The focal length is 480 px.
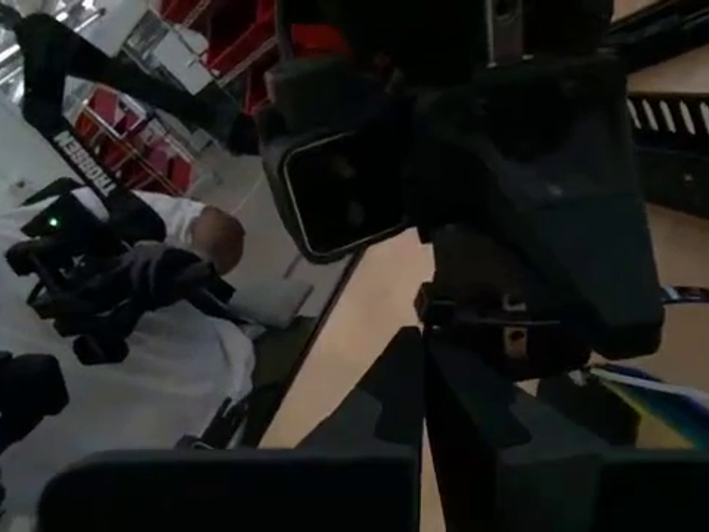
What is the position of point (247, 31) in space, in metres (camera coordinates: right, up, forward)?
(-0.510, 1.119, 2.303)

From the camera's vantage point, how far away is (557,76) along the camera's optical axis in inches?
5.08

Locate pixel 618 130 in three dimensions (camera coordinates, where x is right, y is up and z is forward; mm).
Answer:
(72, 37, 127)

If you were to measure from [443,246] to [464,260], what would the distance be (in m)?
0.01

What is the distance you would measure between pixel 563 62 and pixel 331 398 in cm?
31.3

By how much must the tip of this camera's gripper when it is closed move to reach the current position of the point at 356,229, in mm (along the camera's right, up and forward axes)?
(-15, 33, 76)

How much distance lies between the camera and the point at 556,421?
63mm

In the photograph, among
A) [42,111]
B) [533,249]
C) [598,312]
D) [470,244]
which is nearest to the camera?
[598,312]

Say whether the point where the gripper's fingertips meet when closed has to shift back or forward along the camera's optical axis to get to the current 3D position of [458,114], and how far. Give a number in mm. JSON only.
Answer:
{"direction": "forward", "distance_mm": 26}

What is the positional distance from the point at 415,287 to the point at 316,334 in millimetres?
116

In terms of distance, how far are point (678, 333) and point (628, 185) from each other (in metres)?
0.16

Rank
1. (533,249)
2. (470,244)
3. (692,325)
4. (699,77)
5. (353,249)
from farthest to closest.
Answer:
(699,77) > (692,325) > (353,249) > (470,244) > (533,249)

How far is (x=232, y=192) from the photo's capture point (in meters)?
3.75

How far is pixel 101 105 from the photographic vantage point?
3744 mm

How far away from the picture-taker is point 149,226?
25.87 inches

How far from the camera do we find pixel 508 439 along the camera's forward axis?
0.06 m

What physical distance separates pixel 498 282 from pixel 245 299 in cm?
84.3

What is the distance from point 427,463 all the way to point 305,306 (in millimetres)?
610

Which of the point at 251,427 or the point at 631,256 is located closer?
the point at 631,256

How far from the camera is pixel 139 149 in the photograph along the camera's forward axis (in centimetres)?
383.0

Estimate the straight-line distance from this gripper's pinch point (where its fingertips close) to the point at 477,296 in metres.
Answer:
0.06

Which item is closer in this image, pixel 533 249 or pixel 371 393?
pixel 371 393

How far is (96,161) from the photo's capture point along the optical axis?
0.64 metres

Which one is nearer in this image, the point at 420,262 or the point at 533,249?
the point at 533,249

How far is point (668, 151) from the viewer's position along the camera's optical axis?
0.884 ft

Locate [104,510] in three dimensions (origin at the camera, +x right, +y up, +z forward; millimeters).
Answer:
(-19, -18, 36)

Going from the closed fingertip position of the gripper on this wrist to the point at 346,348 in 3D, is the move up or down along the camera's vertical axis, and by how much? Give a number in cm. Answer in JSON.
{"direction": "down", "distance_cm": 5.3}
